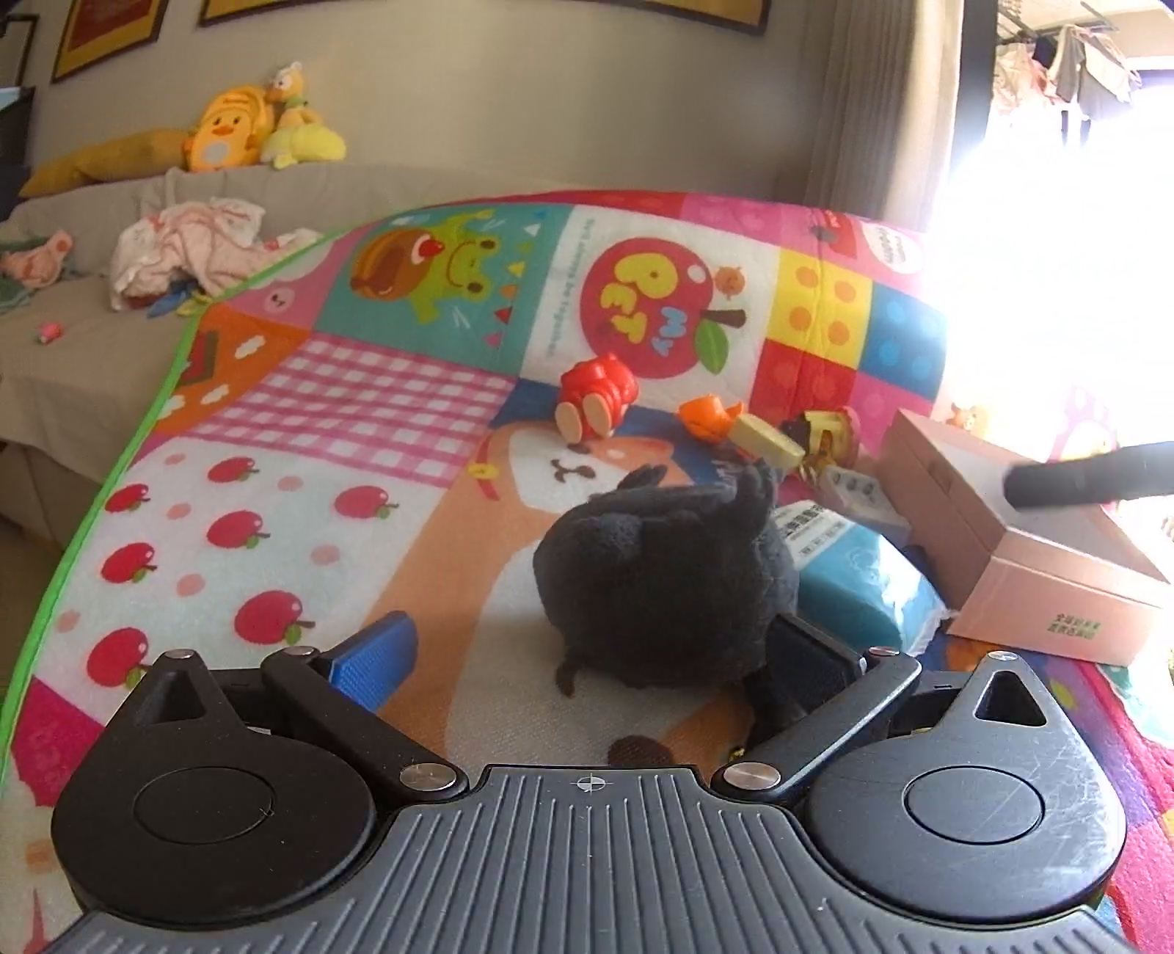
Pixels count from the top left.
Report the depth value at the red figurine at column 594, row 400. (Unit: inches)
13.3 in.
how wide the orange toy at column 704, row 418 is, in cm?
4.0 cm.
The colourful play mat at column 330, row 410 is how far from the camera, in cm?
34.8 cm.
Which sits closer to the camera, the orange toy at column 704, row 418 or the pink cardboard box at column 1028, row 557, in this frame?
The pink cardboard box.
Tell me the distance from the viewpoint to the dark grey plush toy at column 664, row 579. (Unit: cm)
16.5 cm.
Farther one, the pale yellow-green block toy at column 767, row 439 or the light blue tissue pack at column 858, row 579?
The pale yellow-green block toy.
